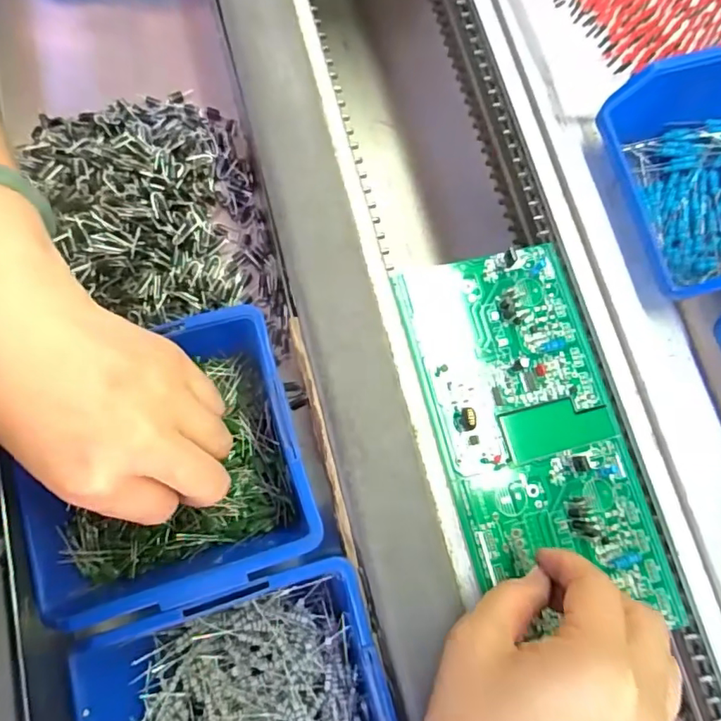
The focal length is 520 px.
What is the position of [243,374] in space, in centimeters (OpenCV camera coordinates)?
(-6.3, 0.7, 27.8)

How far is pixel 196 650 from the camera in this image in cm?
25.9

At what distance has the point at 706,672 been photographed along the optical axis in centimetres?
24.8

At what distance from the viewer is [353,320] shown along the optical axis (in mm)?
256

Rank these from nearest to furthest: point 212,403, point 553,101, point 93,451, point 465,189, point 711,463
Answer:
point 93,451
point 212,403
point 711,463
point 553,101
point 465,189

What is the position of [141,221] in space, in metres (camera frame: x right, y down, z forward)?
(-0.128, -0.082, 0.303)

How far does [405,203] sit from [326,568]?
0.282 metres

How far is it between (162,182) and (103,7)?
0.225 meters

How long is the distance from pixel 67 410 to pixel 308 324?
0.114 metres

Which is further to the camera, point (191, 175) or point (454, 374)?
point (191, 175)

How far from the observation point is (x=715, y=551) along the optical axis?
0.248m

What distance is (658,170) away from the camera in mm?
306

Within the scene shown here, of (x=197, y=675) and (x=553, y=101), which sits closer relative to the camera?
(x=197, y=675)

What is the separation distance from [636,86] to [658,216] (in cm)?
7.2

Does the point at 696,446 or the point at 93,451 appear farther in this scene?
the point at 696,446

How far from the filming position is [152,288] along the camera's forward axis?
0.306 metres

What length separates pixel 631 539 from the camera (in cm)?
25.8

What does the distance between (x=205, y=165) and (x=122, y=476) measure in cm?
21.5

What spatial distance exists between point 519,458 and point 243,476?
0.468ft

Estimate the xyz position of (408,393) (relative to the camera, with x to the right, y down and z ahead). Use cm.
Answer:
(2.4, 1.6, 25.8)

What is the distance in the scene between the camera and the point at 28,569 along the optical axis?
9.65 inches

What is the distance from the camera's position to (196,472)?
21.0 centimetres

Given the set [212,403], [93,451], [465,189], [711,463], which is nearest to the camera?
[93,451]
